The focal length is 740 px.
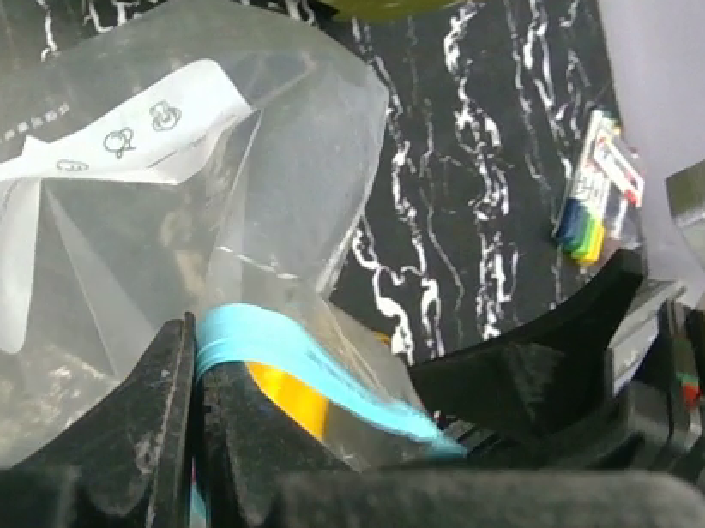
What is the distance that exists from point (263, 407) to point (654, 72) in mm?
774

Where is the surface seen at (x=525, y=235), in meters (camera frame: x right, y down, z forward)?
(0.138, -0.024, 0.647)

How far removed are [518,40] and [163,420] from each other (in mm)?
614

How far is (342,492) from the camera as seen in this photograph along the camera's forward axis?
0.115ft

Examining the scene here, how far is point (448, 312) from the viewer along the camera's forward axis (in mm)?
570

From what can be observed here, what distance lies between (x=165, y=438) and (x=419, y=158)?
0.477 meters

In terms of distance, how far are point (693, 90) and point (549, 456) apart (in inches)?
23.52

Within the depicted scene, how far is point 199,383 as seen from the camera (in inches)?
4.35

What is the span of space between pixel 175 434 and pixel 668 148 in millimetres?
795

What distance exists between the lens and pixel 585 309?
328 millimetres

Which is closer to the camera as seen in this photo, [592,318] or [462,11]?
[592,318]

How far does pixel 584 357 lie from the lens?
1.088 ft

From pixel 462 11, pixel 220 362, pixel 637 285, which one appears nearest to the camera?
pixel 220 362

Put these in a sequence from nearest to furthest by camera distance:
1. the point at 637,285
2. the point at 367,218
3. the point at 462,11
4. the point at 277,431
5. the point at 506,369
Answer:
the point at 277,431, the point at 637,285, the point at 506,369, the point at 367,218, the point at 462,11

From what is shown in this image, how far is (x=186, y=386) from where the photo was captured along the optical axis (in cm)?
10.8

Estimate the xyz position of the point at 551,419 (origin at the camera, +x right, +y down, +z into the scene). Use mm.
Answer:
(82, 66, 340)

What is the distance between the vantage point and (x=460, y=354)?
14.10 inches

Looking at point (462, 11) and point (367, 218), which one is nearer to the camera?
point (367, 218)

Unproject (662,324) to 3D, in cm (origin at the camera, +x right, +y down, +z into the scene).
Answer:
(11.0, 2.2, 29.5)

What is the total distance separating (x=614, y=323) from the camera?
0.323 meters

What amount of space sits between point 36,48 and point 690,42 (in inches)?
24.79

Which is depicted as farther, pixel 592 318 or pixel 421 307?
pixel 421 307

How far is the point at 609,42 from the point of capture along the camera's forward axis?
765mm
